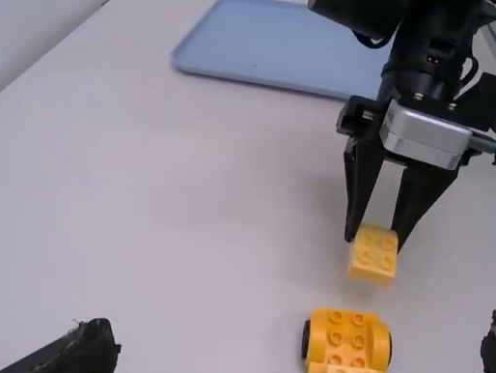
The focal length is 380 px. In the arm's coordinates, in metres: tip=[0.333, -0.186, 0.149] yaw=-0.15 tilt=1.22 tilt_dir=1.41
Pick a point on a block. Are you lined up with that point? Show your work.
Block: at (372, 264)
Where the gripper would land if lowered straight down: below the image
Error right in the image ≈ 0.057 m
Error up in the image ≈ 0.115 m
Image right, in the arm's axes = (cos(yaw), sin(yaw)) = (cos(-0.15), sin(-0.15)) = (0.989, -0.149)
Image up, in the arm's axes = (-sin(yaw), cos(yaw)) = (0.149, 0.989)
Move = error right × image right + error up × image up = 0.057 × (0.989, -0.149) + 0.115 × (0.149, 0.989) = (0.074, 0.105) m
Target = tip + move = (0.333, -0.186) + (0.074, 0.105) = (0.407, -0.081) m
Length of the move = √(0.074² + 0.105²) = 0.128 m
Lined up (within 0.02 m)? 0.128 ≥ 0.02, so no
